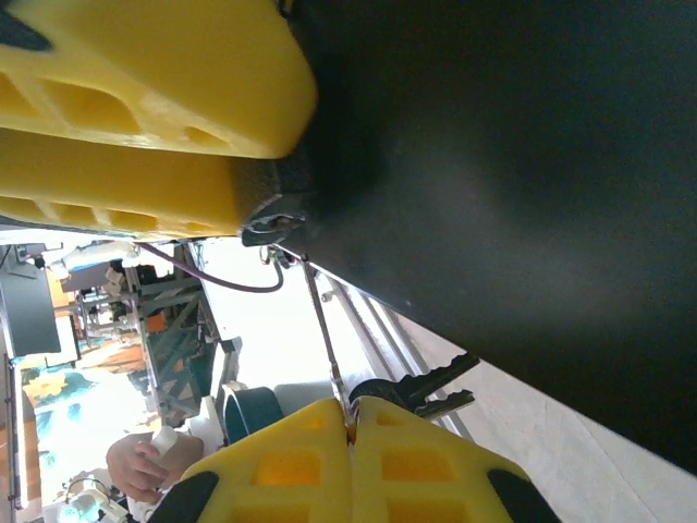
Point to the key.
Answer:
(383, 392)

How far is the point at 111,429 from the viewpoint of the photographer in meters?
3.200

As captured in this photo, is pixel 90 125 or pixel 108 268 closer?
pixel 90 125

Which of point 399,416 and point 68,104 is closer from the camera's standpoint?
point 68,104

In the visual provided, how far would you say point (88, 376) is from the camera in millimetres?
3369

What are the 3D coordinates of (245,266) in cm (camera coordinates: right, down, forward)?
(-16.7, 0.6, 73.1)

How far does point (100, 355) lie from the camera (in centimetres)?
340.8

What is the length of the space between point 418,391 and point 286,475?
0.139ft

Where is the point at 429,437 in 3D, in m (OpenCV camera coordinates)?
(0.015, 0.030, 0.073)

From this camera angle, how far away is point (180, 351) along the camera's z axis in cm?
351.9

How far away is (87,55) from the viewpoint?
49 millimetres

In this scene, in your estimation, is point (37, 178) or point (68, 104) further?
point (37, 178)

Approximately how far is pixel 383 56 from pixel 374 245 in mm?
29

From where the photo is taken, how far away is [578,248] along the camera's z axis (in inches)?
1.66

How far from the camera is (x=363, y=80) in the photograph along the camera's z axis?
0.065 m

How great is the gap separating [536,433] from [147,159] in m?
0.273

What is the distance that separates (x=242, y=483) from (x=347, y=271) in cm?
4.0

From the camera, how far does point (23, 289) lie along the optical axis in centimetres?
92.4
